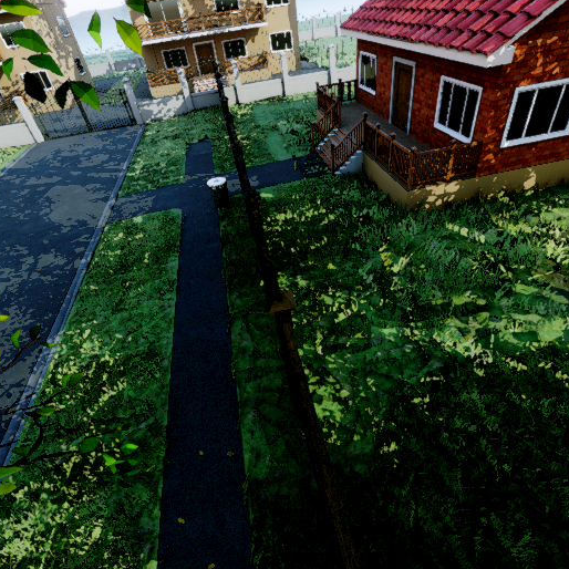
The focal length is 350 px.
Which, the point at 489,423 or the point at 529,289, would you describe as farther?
the point at 529,289

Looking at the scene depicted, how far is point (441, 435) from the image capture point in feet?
17.0

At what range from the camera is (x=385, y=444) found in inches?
205

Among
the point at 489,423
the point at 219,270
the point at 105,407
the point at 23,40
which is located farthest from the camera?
the point at 219,270

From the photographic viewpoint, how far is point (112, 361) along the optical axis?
24.4 feet

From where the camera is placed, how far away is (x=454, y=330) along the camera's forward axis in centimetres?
673

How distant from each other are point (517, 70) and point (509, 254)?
171 inches

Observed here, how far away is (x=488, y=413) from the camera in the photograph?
17.1ft

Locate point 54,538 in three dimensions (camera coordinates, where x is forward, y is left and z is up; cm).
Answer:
(490, 328, -363)

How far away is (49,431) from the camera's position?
20.9ft

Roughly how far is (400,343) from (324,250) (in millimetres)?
3611

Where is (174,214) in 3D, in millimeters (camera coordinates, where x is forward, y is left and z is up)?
(12560, 3835, 2411)

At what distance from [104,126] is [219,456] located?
2581 centimetres

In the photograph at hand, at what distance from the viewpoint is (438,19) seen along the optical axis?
33.9ft

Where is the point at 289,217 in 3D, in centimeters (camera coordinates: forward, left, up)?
(1112, -15, 205)

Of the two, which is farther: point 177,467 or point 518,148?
point 518,148

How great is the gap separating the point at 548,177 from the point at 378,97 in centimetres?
770

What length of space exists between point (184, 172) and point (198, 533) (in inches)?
554

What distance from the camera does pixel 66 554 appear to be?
186 inches

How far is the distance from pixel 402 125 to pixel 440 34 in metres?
4.08

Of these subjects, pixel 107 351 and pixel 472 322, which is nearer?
pixel 472 322

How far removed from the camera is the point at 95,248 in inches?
455

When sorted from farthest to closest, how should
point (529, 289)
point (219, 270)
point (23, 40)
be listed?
1. point (219, 270)
2. point (529, 289)
3. point (23, 40)
